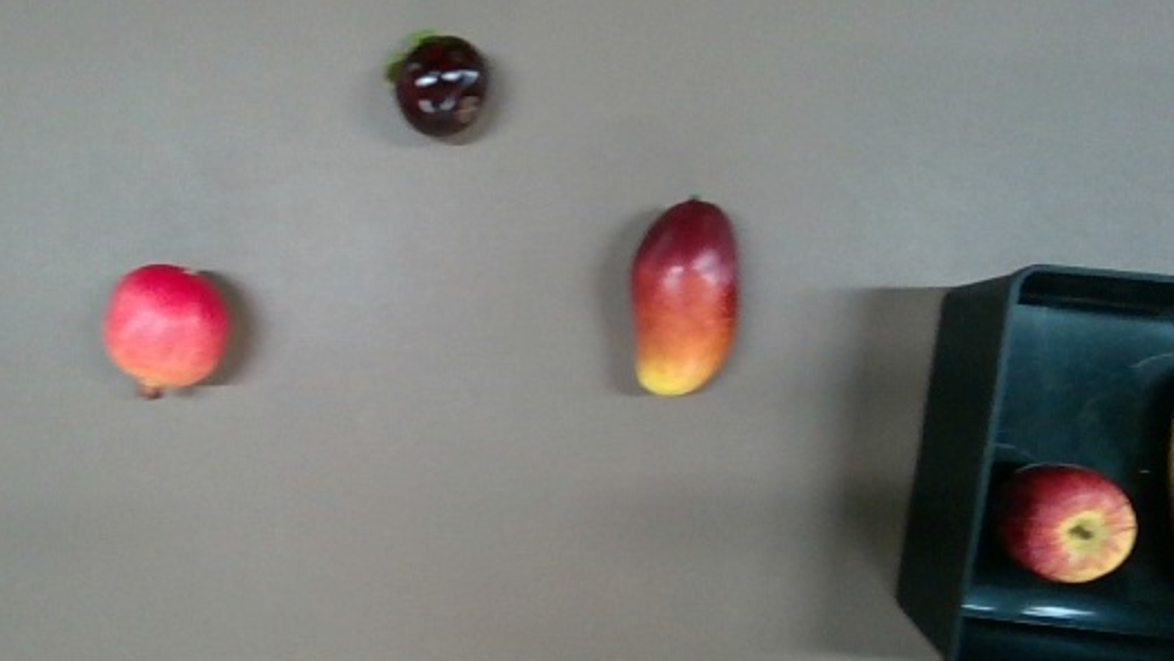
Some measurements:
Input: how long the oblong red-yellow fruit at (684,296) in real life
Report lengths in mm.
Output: 118 millimetres.
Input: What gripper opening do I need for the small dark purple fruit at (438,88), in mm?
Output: 58 millimetres.
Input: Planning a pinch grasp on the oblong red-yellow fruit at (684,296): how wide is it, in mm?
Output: 65 millimetres.
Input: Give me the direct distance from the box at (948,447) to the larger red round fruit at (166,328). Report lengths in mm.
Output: 488 millimetres.
